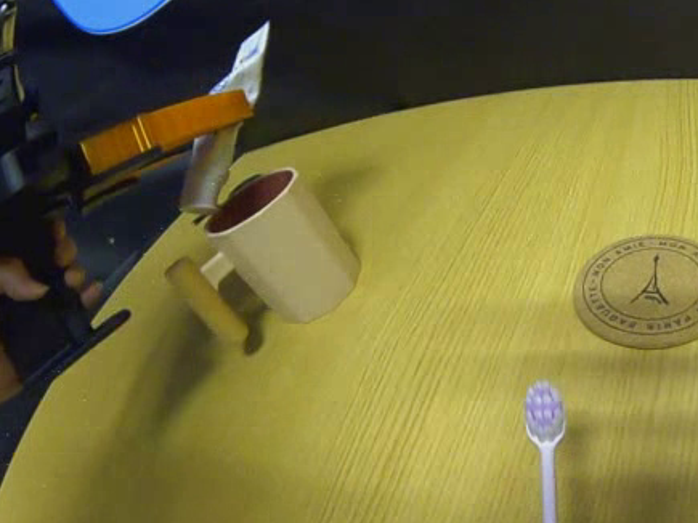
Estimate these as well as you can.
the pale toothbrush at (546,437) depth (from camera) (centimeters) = 15
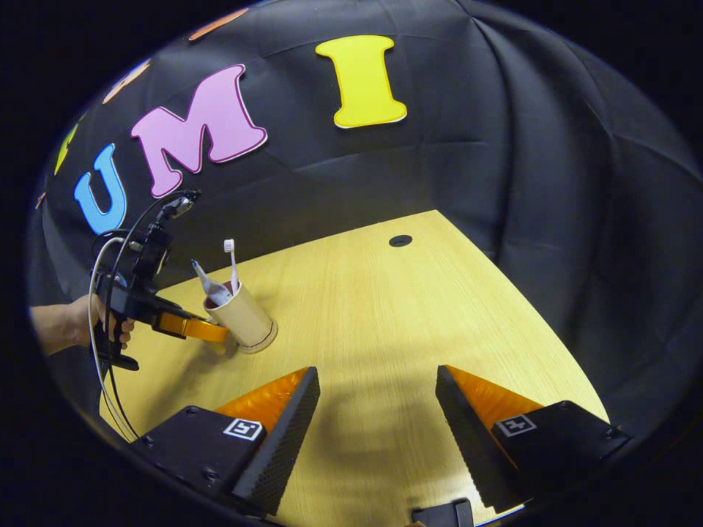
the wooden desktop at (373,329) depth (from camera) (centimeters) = 32
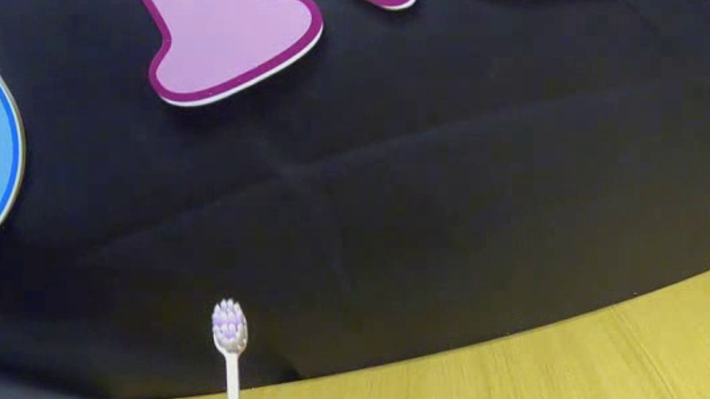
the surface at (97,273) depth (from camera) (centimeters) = 33
